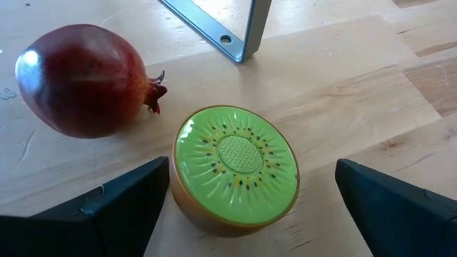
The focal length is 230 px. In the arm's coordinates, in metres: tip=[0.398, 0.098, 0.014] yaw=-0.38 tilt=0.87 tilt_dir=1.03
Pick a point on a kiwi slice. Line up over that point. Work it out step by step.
Kiwi slice: at (237, 170)
Going straight down, the gripper lands at: (251, 170)
Gap right in the image ~ -0.013 m
Gap up in the image ~ -0.011 m
Image right, in the arm's axes = (cos(yaw), sin(yaw)) = (cos(-0.38), sin(-0.38)) = (0.929, -0.371)
Image up, in the arm's axes = (-sin(yaw), cos(yaw)) = (0.371, 0.929)
Move = gap right * image right + gap up * image up = -0.013 * (0.929, -0.371) + (-0.011) * (0.371, 0.929) = (-0.016, -0.005) m
New position = tip + move = (0.398, 0.098) + (-0.016, -0.005) = (0.382, 0.093) m
Length of the move = sqrt((-0.016)**2 + (-0.005)**2) = 0.017 m
Already lined up (within 0.02 m)? 0.017 < 0.02, so yes
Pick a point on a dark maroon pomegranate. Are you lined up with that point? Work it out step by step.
Dark maroon pomegranate: at (86, 86)
Going straight down, the gripper lands at: (251, 170)
Gap right in the image ~ -0.069 m
Gap up in the image ~ 0.018 m
Image right, in the arm's axes = (cos(yaw), sin(yaw)) = (cos(-0.38), sin(-0.38)) = (0.929, -0.371)
Image up, in the arm's axes = (-sin(yaw), cos(yaw)) = (0.371, 0.929)
Move = gap right * image right + gap up * image up = -0.069 * (0.929, -0.371) + 0.018 * (0.371, 0.929) = (-0.057, 0.042) m
New position = tip + move = (0.398, 0.098) + (-0.057, 0.042) = (0.341, 0.140) m
Length of the move = sqrt((-0.057)**2 + 0.042**2) = 0.071 m
Lined up (within 0.02 m)? 0.071 >= 0.02, so no
